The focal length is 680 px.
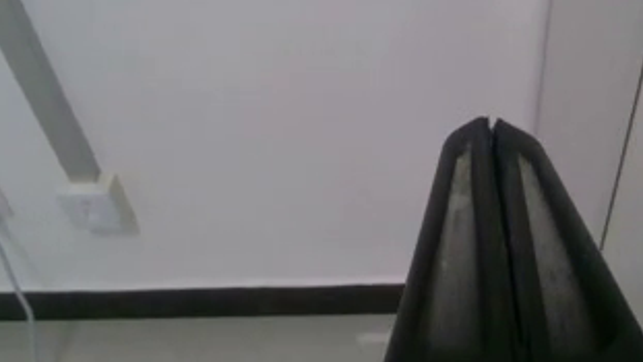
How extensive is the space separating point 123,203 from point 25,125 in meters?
0.149

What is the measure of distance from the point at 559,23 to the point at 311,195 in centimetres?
41.5

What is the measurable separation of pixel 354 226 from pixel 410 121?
0.205 meters

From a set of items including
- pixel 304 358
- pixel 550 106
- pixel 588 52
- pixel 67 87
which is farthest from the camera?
pixel 304 358

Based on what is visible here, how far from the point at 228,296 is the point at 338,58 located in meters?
0.468

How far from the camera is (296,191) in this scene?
3.003ft

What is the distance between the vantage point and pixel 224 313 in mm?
1105

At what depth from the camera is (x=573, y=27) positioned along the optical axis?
56.7 cm

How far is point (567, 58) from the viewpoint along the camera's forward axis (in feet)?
1.940

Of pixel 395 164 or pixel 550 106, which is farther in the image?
pixel 395 164

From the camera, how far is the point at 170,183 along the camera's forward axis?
0.927 metres

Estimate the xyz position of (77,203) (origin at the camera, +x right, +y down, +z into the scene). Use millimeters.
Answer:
(-303, 28, 929)

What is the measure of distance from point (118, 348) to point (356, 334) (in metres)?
0.364

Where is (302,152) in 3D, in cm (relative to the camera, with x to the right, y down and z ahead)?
(-2.0, -3.6, 86.6)

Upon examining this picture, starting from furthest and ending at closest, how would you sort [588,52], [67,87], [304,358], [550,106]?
[304,358] → [67,87] → [550,106] → [588,52]

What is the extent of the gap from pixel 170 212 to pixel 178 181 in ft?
0.209

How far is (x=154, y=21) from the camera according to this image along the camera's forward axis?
29.84 inches

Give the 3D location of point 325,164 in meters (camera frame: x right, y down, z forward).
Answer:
(0.008, -0.021, 0.877)

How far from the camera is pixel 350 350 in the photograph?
104.4cm

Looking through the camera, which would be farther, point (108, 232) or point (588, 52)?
point (108, 232)

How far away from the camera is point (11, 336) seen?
116.0cm

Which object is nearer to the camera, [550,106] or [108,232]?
[550,106]

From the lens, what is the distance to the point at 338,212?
0.938 m
